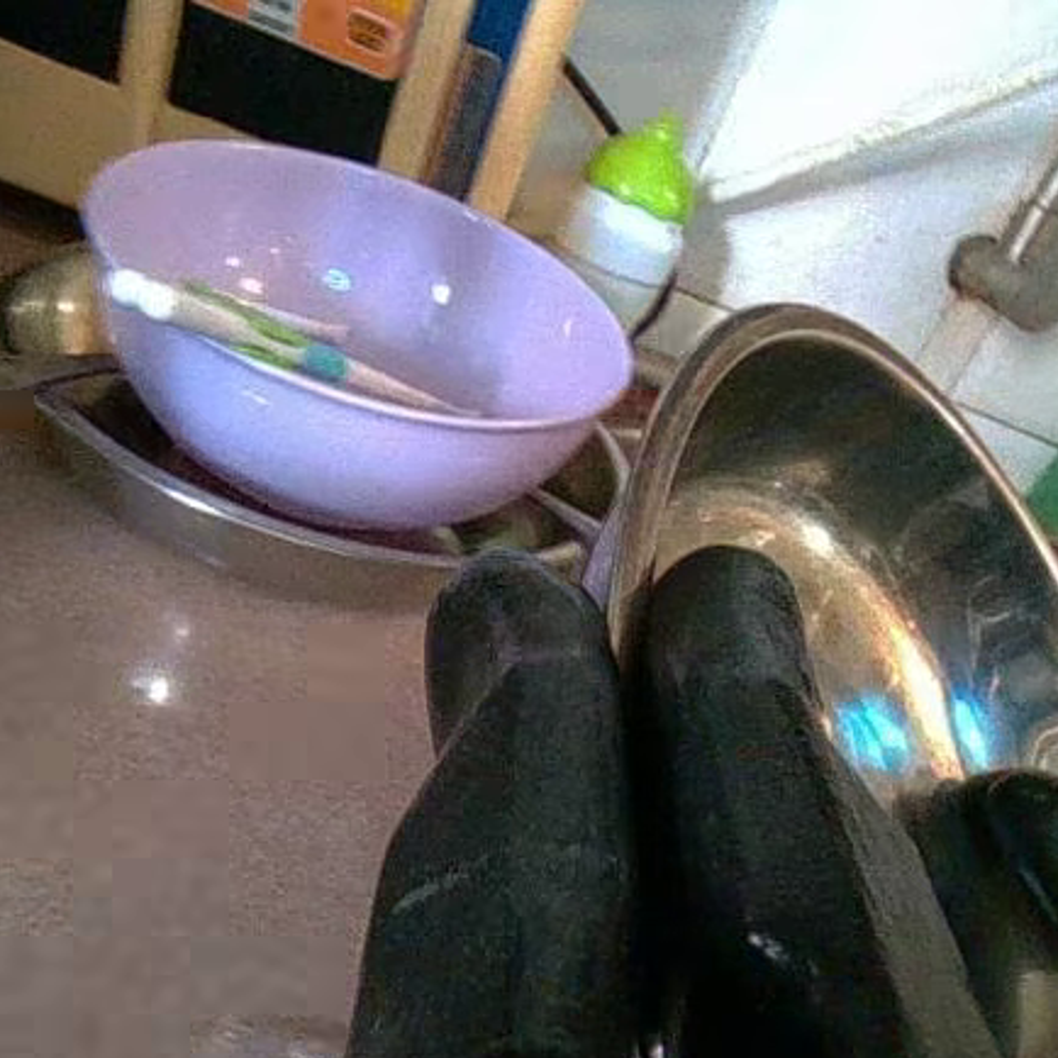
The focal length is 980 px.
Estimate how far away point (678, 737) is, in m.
0.07
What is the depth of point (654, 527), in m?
0.11
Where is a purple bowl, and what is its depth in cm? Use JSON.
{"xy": [337, 310], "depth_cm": 30.0}
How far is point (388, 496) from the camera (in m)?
0.23
